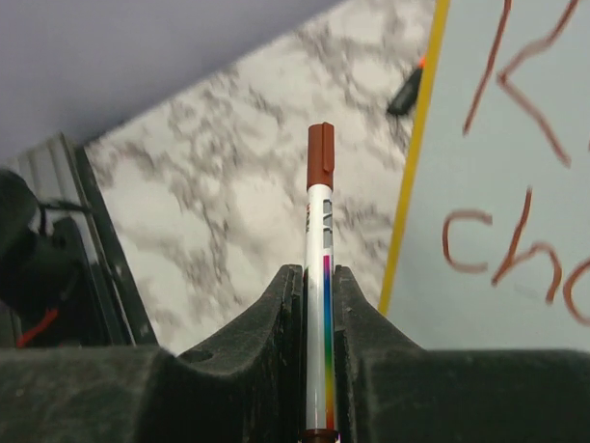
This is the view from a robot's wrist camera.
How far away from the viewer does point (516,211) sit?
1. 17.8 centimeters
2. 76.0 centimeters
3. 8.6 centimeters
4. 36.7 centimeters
1.
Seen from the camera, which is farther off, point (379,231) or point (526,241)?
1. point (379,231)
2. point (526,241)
1.
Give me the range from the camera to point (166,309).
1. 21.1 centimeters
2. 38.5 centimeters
2.
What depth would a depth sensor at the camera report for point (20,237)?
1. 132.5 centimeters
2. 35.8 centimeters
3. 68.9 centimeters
2.
